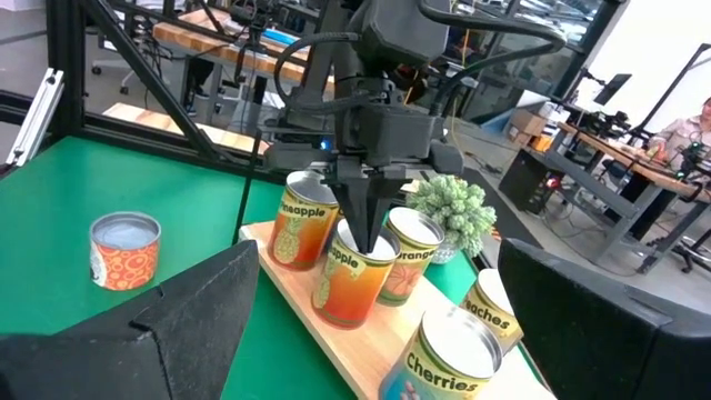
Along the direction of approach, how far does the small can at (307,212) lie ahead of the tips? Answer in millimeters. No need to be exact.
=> 264 mm.
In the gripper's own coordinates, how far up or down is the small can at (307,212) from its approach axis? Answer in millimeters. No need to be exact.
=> Down 95 mm.
